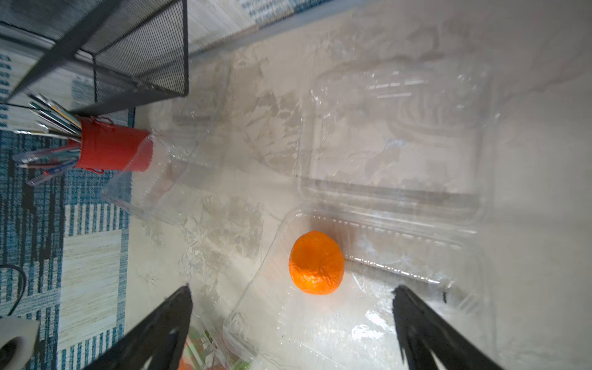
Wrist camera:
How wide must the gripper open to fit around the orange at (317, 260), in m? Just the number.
0.056
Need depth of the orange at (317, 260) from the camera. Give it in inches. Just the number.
8.1
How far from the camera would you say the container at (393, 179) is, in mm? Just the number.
208
